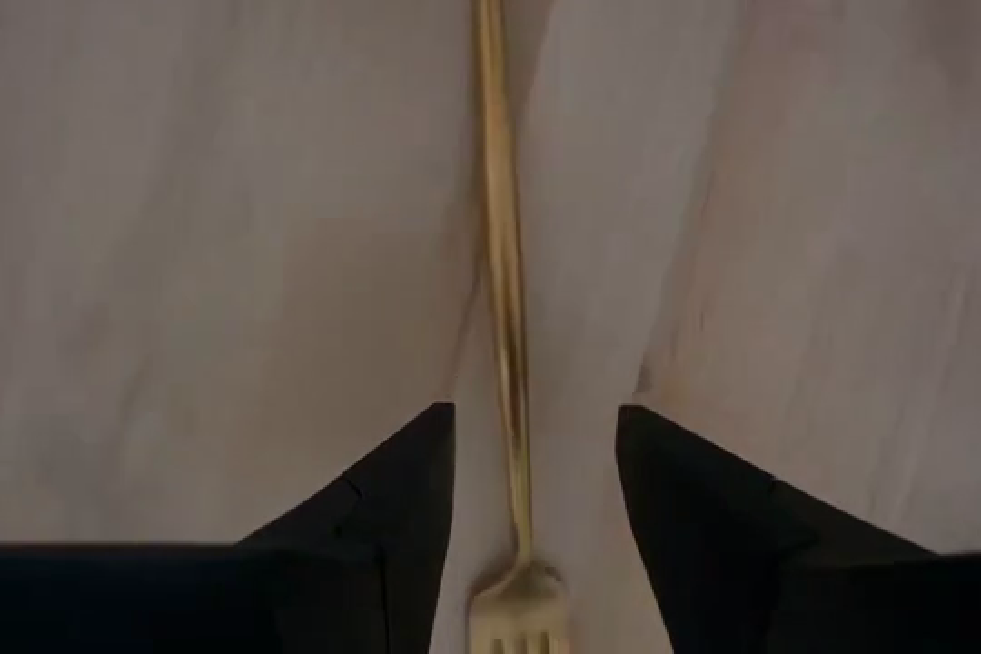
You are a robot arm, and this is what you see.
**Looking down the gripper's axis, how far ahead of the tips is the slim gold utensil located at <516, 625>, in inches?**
0.7

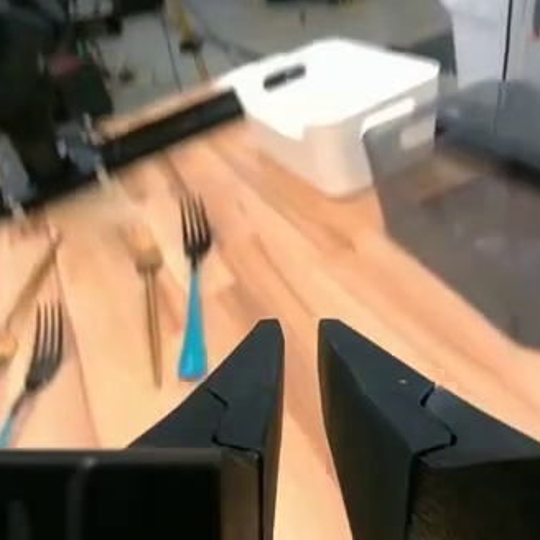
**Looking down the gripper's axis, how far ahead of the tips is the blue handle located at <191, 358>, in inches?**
8.9

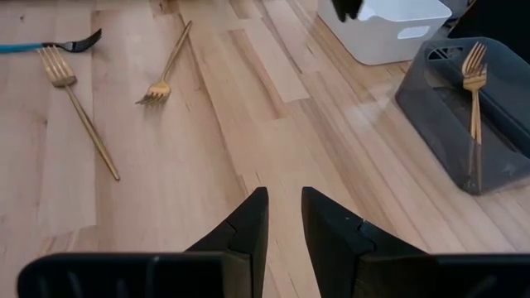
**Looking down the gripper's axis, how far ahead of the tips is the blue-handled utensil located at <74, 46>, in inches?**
11.7

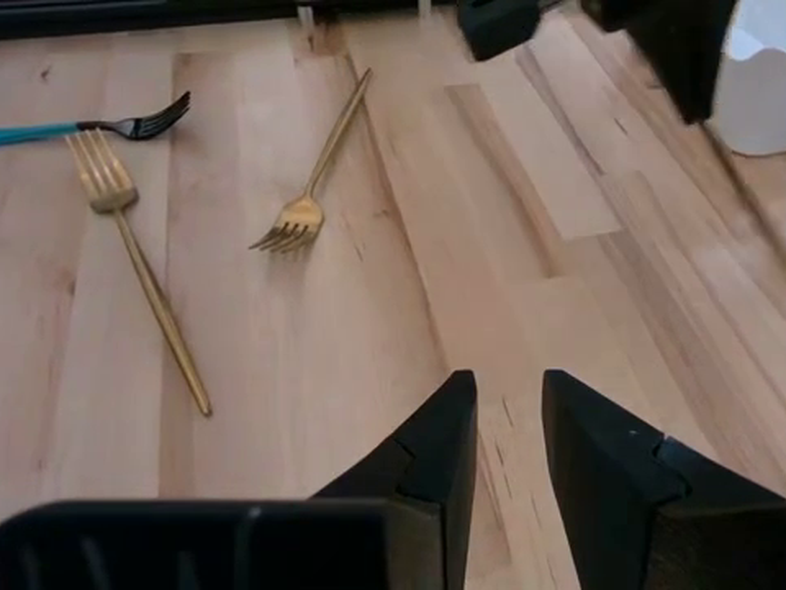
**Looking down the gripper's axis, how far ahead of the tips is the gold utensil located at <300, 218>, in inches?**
8.7

